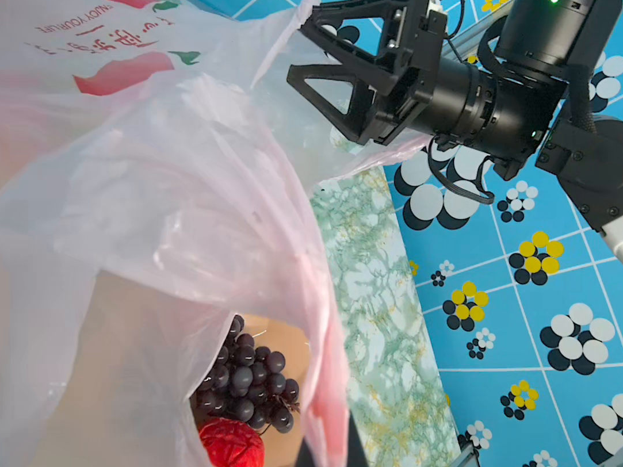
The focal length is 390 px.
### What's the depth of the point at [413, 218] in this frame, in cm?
87.2

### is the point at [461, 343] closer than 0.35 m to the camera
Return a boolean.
False

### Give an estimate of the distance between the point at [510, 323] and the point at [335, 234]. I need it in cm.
38.4

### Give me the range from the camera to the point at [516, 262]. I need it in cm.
73.0

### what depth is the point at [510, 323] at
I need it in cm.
73.3

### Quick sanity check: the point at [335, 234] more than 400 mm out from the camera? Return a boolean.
True

